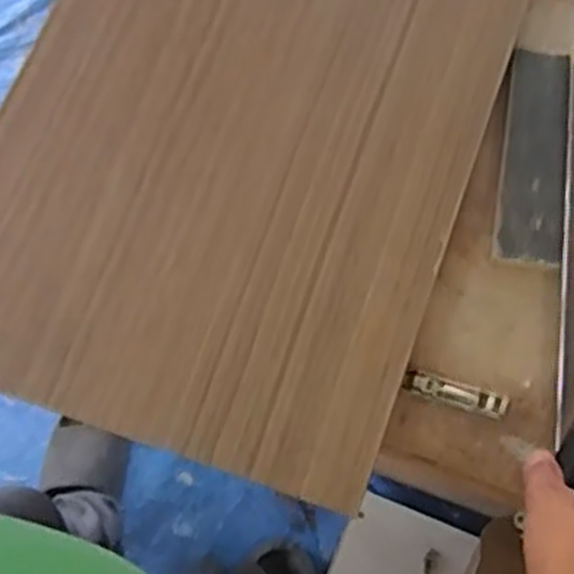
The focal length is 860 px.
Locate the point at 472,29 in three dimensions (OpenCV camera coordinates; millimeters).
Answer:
(141, -197, 642)

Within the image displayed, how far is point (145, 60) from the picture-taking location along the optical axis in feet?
2.152

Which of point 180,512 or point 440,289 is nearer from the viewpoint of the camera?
point 440,289

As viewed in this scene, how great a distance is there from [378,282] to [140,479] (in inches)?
32.68

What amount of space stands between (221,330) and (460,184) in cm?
19.8

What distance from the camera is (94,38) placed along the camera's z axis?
2.171 feet

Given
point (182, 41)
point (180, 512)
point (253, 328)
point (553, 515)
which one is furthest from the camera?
point (180, 512)

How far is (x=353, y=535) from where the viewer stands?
1.155 metres

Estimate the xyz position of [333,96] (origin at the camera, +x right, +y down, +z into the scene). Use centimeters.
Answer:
(3.4, -14.1, 63.2)

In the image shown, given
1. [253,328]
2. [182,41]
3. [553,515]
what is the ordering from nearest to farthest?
[553,515], [253,328], [182,41]

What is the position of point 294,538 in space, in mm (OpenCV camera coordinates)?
(13, 374, 1302)

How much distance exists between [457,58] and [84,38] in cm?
28.1

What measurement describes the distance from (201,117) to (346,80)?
0.110m

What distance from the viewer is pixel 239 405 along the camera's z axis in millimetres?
582

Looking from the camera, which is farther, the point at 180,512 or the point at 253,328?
the point at 180,512

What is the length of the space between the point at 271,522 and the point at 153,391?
783mm

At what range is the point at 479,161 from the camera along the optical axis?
626 mm

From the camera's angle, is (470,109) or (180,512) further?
(180,512)

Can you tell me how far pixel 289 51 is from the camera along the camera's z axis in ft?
2.116

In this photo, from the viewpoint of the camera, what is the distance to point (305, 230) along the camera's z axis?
1.981ft

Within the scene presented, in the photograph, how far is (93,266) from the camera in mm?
616

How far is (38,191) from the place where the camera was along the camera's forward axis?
2.098 feet

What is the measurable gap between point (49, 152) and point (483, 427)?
1.213ft
